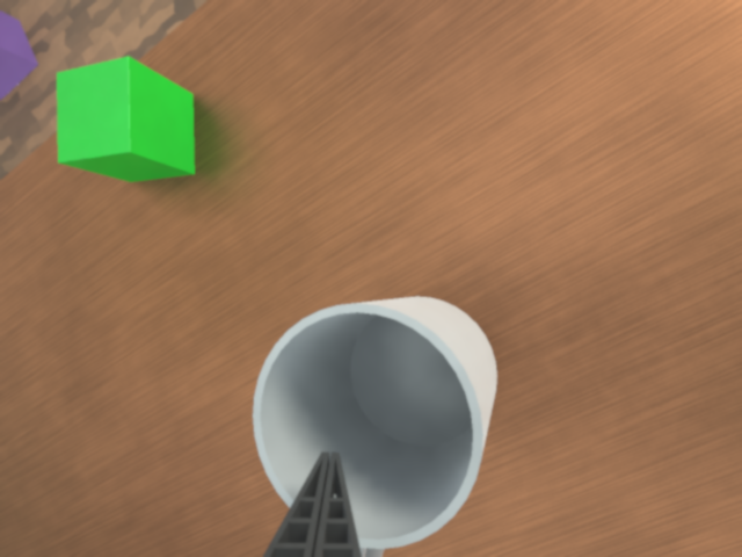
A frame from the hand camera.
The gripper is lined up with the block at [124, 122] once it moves 11.6 centimetres left and 13.1 centimetres up.
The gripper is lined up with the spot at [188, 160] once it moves 9.8 centimetres left and 11.6 centimetres up.
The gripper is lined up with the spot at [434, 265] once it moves 4.8 centimetres right and 5.6 centimetres up.
